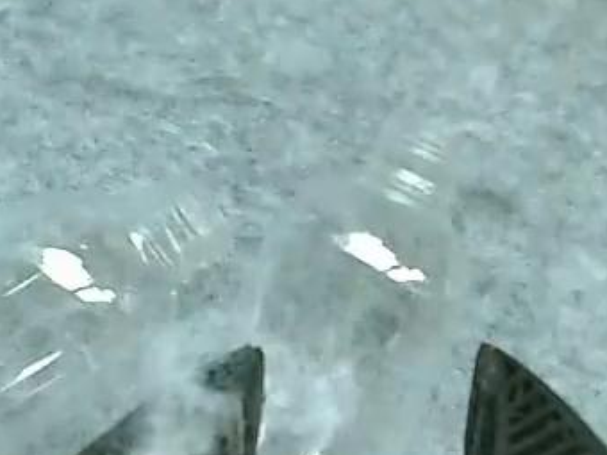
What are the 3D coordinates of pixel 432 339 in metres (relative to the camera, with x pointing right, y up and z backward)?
(0.029, -0.025, -0.176)

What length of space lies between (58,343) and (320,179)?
0.232 ft

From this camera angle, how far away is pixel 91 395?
7.28 inches

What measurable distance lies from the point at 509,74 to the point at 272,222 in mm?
62

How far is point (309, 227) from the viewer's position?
0.589ft

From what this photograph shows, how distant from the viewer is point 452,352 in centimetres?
17.6

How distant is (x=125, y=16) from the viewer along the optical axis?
0.608 feet

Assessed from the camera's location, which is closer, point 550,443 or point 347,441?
point 550,443

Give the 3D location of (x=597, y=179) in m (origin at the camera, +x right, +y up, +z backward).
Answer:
(0.064, 0.010, -0.172)

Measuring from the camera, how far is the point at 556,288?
6.81 inches

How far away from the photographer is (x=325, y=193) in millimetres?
179

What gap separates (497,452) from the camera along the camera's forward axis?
0.10 meters

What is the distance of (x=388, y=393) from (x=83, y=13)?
0.11 metres

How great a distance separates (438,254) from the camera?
0.578ft

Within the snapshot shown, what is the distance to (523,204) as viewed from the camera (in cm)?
17.4

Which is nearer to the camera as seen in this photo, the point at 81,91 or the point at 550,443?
the point at 550,443

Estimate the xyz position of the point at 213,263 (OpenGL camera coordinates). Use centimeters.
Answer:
(-2.0, -0.8, -18.2)

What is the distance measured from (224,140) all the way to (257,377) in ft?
0.25

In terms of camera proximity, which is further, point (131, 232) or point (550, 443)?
point (131, 232)

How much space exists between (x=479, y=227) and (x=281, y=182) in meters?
0.04

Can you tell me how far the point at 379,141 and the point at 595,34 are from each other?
0.05m
